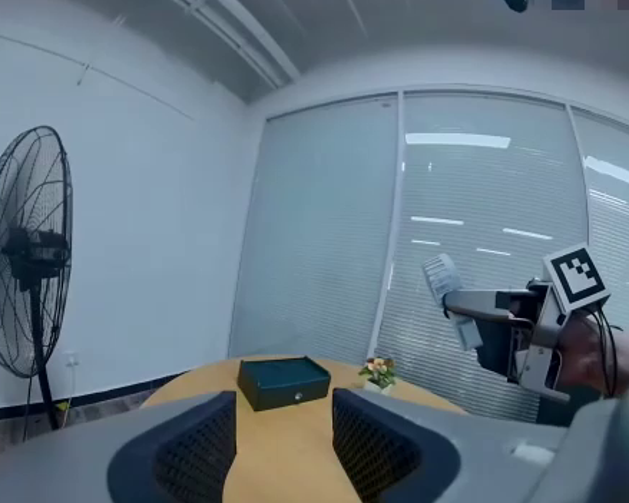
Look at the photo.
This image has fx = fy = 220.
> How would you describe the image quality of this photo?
Somewhat soft, with wide-angle distortion.
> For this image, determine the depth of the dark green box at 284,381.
Its depth is about 51.3 cm.
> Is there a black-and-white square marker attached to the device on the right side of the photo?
Yes, a black-and-white square marker is attached to the device on the right.
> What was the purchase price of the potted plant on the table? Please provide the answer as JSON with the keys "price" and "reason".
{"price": null, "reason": "The purchase price cannot be determined from the photo."}
